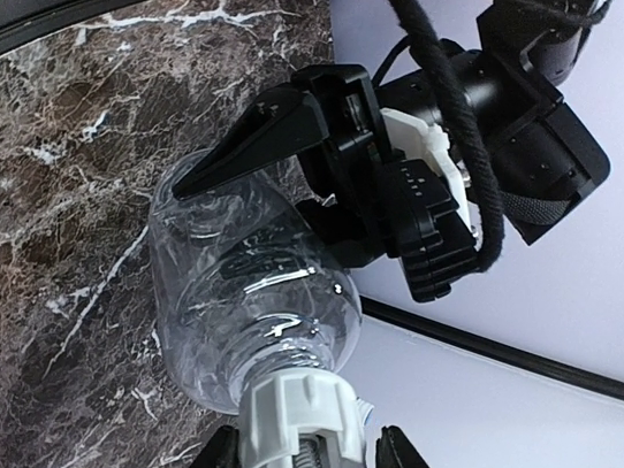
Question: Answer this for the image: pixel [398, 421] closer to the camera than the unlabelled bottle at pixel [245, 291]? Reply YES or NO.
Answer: NO

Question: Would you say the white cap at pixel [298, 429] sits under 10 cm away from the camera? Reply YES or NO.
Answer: YES

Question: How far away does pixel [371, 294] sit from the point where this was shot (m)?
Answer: Estimated at 0.913 m.

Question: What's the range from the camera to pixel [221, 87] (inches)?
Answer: It's roughly 15.0 in from the lens.

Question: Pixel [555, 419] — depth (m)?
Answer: Maybe 0.644 m.

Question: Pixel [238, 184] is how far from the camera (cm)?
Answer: The depth is 18.3 cm.

